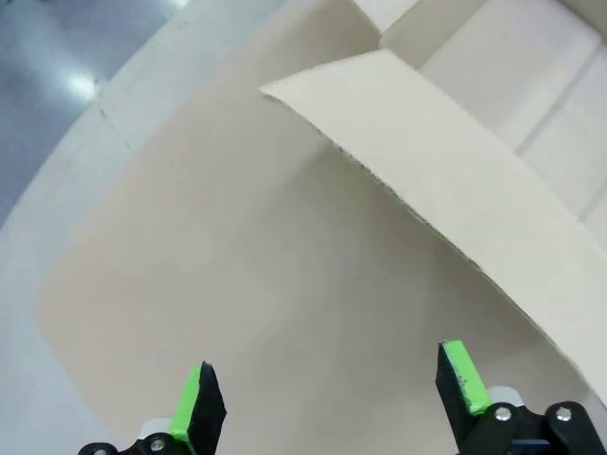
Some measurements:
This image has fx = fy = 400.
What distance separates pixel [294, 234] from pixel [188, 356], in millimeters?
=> 164 mm
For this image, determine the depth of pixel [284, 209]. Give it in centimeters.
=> 37.5 cm
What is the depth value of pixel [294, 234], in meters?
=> 0.371 m
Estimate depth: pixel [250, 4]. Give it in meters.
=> 1.440 m
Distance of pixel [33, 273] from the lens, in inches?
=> 58.8 in
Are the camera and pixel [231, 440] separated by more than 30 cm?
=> Yep
